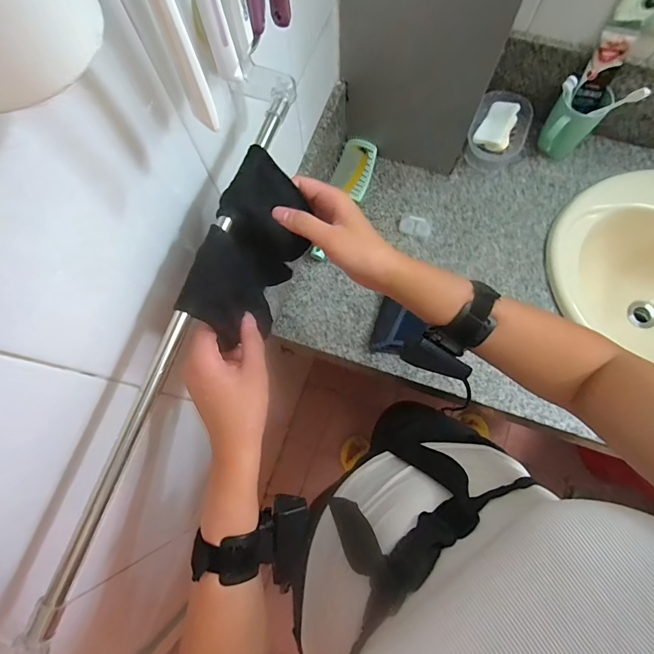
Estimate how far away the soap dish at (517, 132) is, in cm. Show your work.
Opposite edges: (512, 92), (485, 170)
True span ≈ 16.1 cm
Span in the image = √((512 - 485)² + (170 - 92)²) = 83 px
Focal length ≈ 390 px
Depth = focal length · true span / span in the image = 390 · 16.1 / 83 = 75.7 cm
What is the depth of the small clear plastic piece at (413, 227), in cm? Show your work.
Opposite edges: (398, 223), (431, 230)
True span ≈ 6.2 cm
Span in the image = √((431 - 398)² + (230 - 223)²) = 34 px
Depth = focal length · true span / span in the image = 390 · 6.2 / 34 = 71.1 cm
